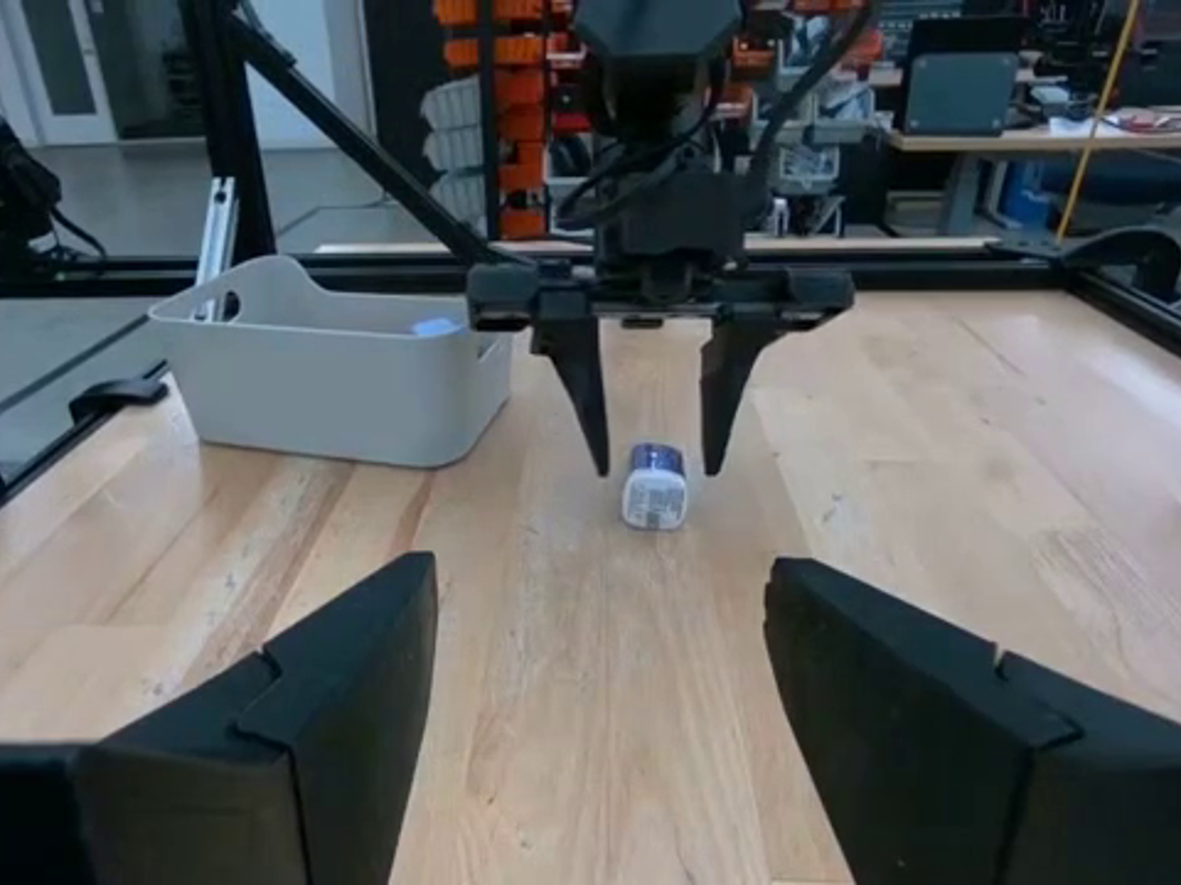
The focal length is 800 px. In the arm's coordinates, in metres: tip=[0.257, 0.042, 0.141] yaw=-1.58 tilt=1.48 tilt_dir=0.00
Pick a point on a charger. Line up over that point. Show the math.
Charger: at (653, 487)
Where the gripper would land: below the image
Offset right in the image ≈ 0.046 m
Offset up in the image ≈ 0.250 m
Image right, in the arm's axes = (cos(yaw), sin(yaw)) = (cos(-1.58), sin(-1.58)) = (-0.009, -1.000)
Image up, in the arm's axes = (-sin(yaw), cos(yaw)) = (1.000, -0.009)
Move = offset right * image right + offset up * image up = 0.046 * (-0.009, -1.000) + 0.250 * (1.000, -0.009) = (0.250, -0.048) m
Target = tip + move = (0.257, 0.042) + (0.250, -0.048) = (0.507, -0.006) m
Length of the move = sqrt(0.250^2 + (-0.048)^2) = 0.255 m
Lined up before the move (within 0.02 m)? 0.255 >= 0.02, so no
